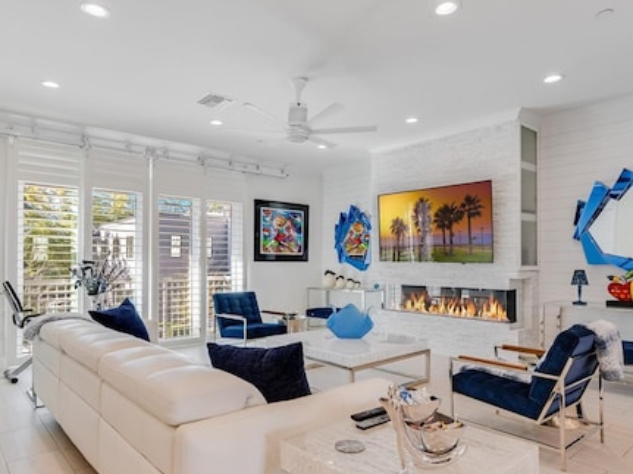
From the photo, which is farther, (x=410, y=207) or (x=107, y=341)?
(x=410, y=207)

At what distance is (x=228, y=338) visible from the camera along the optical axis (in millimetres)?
5347

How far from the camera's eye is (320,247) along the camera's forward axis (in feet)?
26.5

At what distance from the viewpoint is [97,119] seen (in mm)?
5126

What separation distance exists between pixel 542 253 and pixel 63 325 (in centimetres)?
504

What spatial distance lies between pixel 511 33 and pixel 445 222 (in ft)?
8.89

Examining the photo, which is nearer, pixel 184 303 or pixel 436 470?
pixel 436 470

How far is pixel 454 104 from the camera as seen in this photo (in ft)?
16.0

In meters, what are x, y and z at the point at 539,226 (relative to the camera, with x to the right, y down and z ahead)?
(2.64, -0.11, 5.41)

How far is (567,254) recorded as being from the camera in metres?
5.13

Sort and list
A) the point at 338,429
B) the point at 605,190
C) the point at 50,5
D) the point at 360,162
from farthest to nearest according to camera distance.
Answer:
1. the point at 360,162
2. the point at 605,190
3. the point at 50,5
4. the point at 338,429

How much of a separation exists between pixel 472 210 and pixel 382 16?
298 centimetres

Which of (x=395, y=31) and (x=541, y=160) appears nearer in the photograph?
(x=395, y=31)

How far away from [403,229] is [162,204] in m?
3.36

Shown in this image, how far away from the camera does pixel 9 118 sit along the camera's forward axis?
193 inches

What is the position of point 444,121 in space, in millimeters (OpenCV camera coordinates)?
(1498, -1357, 5409)

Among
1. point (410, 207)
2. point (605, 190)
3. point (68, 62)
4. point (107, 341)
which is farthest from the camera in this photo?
point (410, 207)

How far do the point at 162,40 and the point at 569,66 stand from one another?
11.1 feet

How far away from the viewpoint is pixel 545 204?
212 inches

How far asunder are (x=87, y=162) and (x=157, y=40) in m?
2.74

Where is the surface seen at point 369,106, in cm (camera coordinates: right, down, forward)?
(55, -138, 483)

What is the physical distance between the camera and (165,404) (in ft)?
5.08

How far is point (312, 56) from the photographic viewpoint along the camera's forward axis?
366 cm
